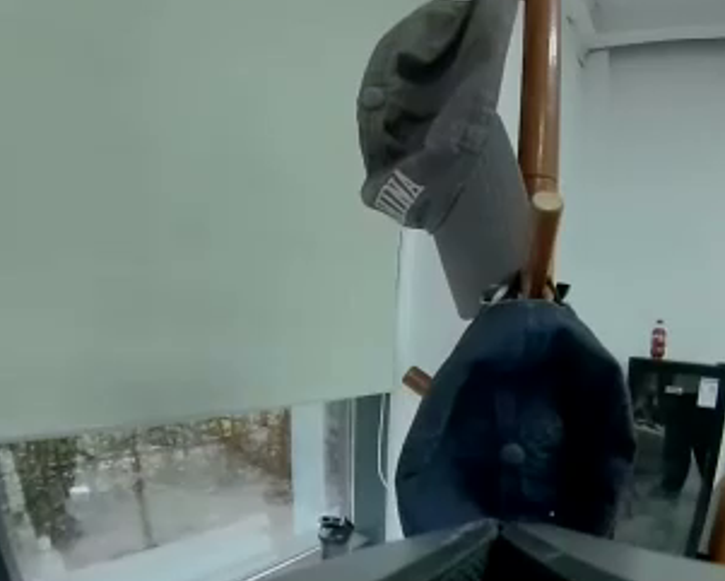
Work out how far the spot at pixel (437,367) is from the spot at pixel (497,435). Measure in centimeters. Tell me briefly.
Best guess: 75.6 cm.

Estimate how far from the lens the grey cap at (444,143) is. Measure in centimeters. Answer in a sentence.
It's about 23.8 cm away.

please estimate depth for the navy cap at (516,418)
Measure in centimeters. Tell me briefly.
17.4 cm.

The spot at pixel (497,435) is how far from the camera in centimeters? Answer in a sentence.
That's 17.7 cm.

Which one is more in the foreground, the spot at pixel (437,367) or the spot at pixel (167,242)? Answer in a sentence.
I'd say the spot at pixel (167,242).

